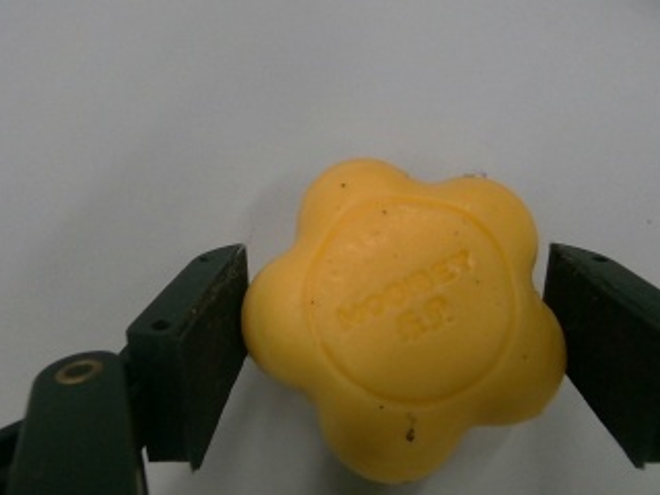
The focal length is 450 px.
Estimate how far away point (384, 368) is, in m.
0.08
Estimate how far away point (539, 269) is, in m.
0.12
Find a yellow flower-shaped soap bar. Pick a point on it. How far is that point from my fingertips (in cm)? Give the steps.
Where the fingertips would meet: pixel (389, 273), depth ≈ 11.2 cm
Yellow flower-shaped soap bar: pixel (399, 320), depth ≈ 8.0 cm
Forward = object depth - fingertip depth = 8.0 - 11.2 = -3.2 cm
Right of the fingertips ≈ -0.1 cm
Down from the fingertips ≈ 0.7 cm
Distance = √(forward² + right² + down²) = √((-3.2)² + (-0.1)² + 0.7²) = 3.3 cm
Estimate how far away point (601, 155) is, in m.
0.13
